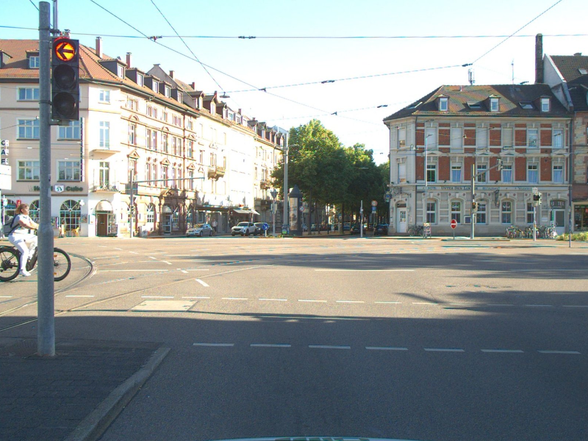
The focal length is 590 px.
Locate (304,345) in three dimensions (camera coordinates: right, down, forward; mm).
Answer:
(121, 1433, 7148)

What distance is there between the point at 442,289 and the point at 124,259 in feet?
38.8

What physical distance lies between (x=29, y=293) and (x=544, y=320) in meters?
8.96

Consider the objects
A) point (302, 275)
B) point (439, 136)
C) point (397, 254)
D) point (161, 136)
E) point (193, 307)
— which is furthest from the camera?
point (161, 136)

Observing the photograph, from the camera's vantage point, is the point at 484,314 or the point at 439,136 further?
the point at 439,136

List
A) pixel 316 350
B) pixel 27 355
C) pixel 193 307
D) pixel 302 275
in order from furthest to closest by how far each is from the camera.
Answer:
pixel 302 275 → pixel 193 307 → pixel 316 350 → pixel 27 355

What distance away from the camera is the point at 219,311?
30.3 ft

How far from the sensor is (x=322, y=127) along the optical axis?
7063cm

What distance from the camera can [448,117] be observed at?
57.4 metres

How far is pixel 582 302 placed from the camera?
36.8ft

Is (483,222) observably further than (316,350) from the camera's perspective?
Yes

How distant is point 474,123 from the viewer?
58.1 m

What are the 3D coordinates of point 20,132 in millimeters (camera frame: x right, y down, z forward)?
(-26319, -8078, 56958)

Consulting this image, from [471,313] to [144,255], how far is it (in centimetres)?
1546

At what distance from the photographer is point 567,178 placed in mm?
58277

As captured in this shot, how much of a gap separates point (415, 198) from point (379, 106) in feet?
120

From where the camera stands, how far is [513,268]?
1811 cm

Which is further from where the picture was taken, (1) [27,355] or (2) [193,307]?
(2) [193,307]

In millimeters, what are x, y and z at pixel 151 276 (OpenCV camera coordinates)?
(-3489, 1303, 14560)

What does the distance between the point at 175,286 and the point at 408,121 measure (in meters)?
49.1

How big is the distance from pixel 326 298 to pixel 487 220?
167 feet

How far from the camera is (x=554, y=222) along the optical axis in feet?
192

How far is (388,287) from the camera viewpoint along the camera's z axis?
1263 centimetres
